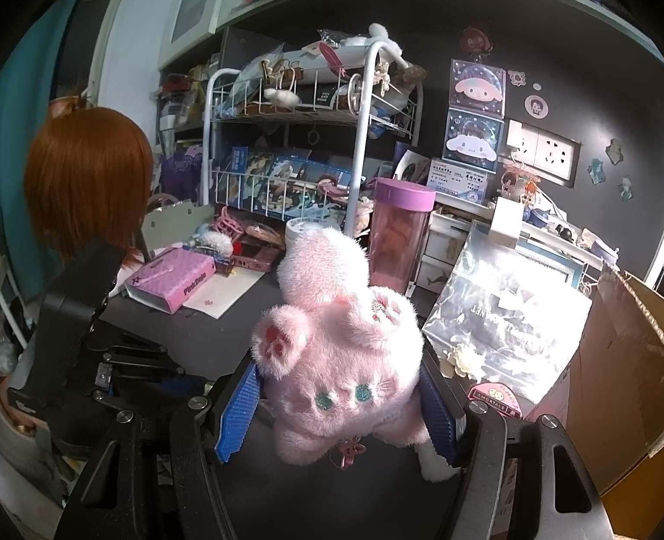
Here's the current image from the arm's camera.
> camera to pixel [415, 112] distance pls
0.46 meters.
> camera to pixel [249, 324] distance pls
0.30 meters.
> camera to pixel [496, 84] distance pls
0.27 meters.
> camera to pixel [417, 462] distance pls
0.16 meters.
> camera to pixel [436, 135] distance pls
0.46 meters.
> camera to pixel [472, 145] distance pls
0.32 meters.
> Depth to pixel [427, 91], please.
The camera is 0.43 meters from pixel [427, 91].
